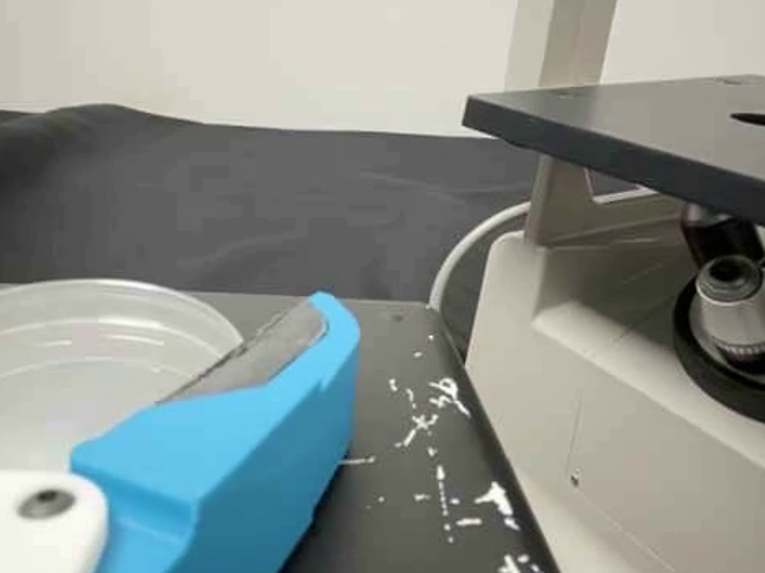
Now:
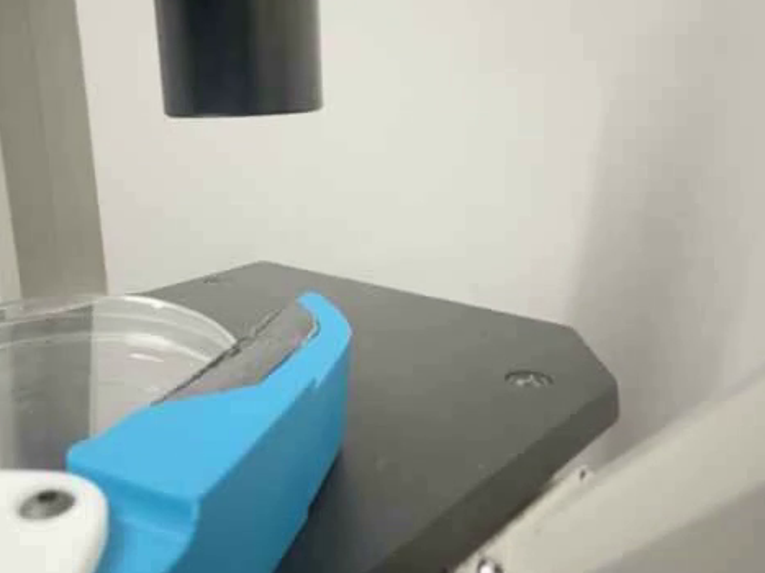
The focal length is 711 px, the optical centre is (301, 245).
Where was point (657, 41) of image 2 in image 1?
out of view
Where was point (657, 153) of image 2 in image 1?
out of view
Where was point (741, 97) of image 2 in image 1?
out of view
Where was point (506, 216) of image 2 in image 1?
out of view
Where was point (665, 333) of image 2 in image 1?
out of view
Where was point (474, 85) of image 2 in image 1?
out of view
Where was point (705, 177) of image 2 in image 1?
out of view
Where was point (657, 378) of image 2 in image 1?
out of view
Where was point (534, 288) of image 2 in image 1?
out of view
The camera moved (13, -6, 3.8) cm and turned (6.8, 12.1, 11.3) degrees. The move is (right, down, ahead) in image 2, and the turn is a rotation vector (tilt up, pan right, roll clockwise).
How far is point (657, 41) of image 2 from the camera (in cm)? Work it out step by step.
In image 1: out of view, so can't triangulate
Depth ≈ 41.5 cm
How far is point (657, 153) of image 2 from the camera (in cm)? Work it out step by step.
In image 1: out of view, so can't triangulate
Depth ≈ 43.2 cm
